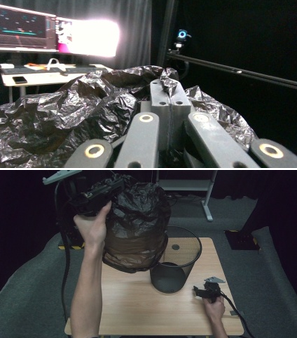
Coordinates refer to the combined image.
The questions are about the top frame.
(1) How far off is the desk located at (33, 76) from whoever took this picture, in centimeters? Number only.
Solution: 127.2
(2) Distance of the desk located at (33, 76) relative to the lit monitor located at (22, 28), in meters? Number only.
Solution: 0.422
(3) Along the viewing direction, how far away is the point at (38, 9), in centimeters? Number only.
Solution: 150.5
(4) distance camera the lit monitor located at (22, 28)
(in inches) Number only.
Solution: 52.4
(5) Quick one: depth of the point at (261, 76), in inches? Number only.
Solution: 41.0
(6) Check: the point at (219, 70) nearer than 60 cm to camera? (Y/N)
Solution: N
